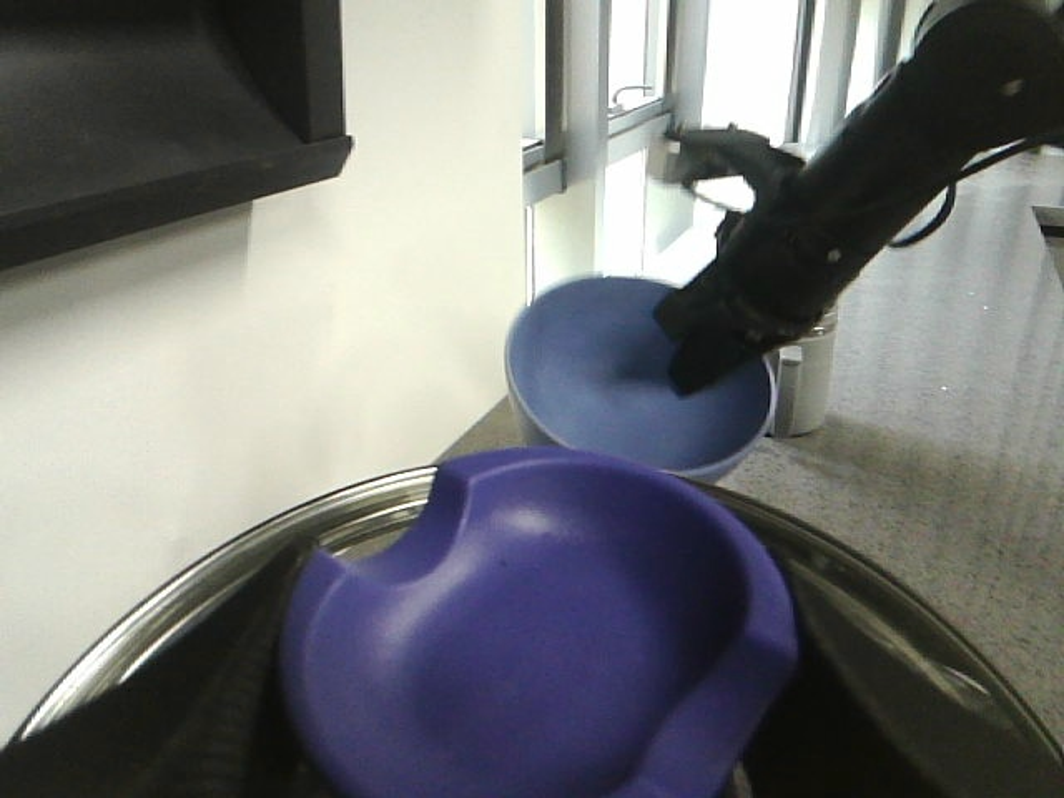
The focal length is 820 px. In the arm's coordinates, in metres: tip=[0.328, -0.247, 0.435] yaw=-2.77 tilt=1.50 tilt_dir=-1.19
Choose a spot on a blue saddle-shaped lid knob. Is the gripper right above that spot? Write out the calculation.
Blue saddle-shaped lid knob: pixel (574, 632)
Where the gripper would land: (530, 598)
Gap right in the picture ≈ 0.006 m
Gap up in the picture ≈ -0.017 m
Picture right, in the arm's axes = (cos(yaw), sin(yaw)) = (cos(-2.77), sin(-2.77)) = (-0.932, -0.363)
Picture up, in the arm's axes = (-sin(yaw), cos(yaw)) = (0.363, -0.932)
Move = gap right × picture right + gap up × picture up = 0.006 × (-0.932, -0.363) + (-0.017) × (0.363, -0.932) = (-0.012, 0.014) m
Goal = tip + move = (0.328, -0.247) + (-0.012, 0.014) = (0.316, -0.233) m
Length of the move = √((-0.012)² + 0.014²) = 0.018 m
Lined up (within 0.02 m)? 0.018 < 0.02, so yes
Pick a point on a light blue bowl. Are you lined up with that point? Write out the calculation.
Light blue bowl: pixel (589, 353)
Where the gripper would land: (530, 598)
Gap right in the picture ≈ 0.031 m
Gap up in the picture ≈ 0.365 m
Picture right, in the arm's axes = (cos(yaw), sin(yaw)) = (cos(-2.77), sin(-2.77)) = (-0.932, -0.363)
Picture up, in the arm's axes = (-sin(yaw), cos(yaw)) = (0.363, -0.932)
Move = gap right × picture right + gap up × picture up = 0.031 × (-0.932, -0.363) + 0.365 × (0.363, -0.932) = (0.104, -0.351) m
Goal = tip + move = (0.328, -0.247) + (0.104, -0.351) = (0.432, -0.598) m
Length of the move = √(0.104² + (-0.351)²) = 0.366 m
Lined up (within 0.02 m)? 0.366 ≥ 0.02, so no
